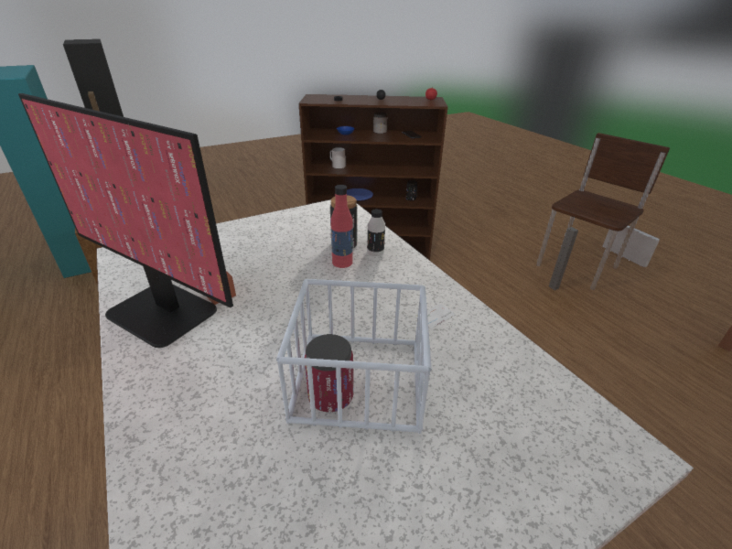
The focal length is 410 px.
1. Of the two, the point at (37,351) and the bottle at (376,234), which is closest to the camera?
bottle at (376,234)
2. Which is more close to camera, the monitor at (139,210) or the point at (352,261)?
monitor at (139,210)
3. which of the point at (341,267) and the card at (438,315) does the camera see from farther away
point at (341,267)
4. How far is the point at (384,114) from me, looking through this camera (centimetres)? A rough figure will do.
256
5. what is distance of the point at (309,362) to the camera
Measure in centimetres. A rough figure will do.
65
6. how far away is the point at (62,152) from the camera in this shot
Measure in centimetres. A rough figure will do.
86
